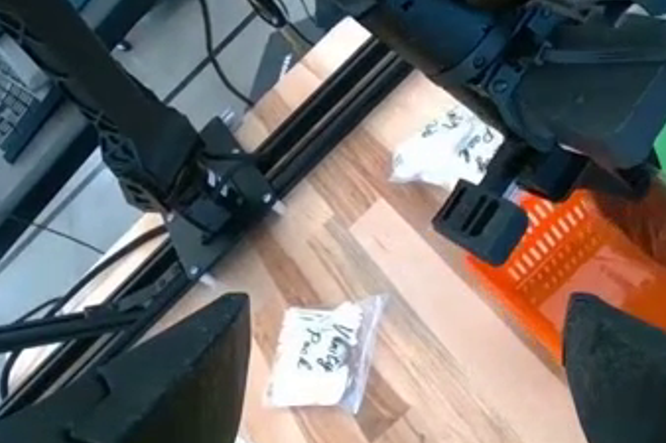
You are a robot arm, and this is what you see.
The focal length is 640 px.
In photo terms, if a rope tied to the orange tray located at (576, 256) is pulled rightwards, does the orange tray located at (576, 256) move toward the centre or away from the centre? away from the centre
Tapping the orange tray located at (576, 256) on its left edge sends it which way, toward the centre or away from the centre of the image? away from the centre
